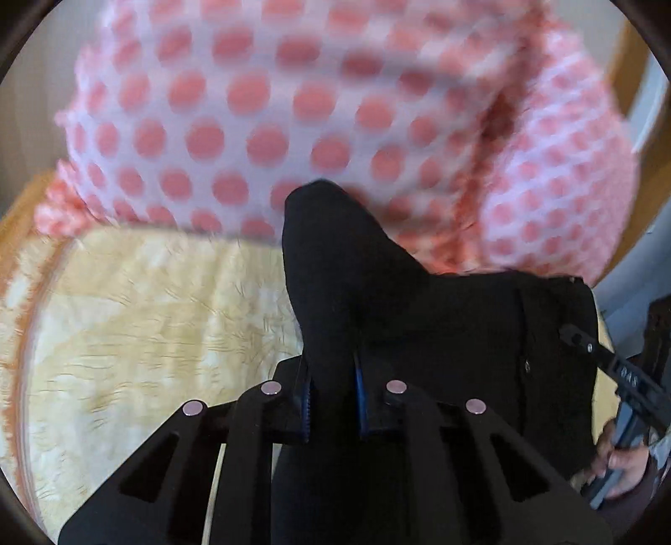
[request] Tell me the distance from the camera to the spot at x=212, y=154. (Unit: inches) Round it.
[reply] 6 in
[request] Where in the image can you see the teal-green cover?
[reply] can't see any teal-green cover
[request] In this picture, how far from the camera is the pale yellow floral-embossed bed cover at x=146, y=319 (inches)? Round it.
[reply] 6 in
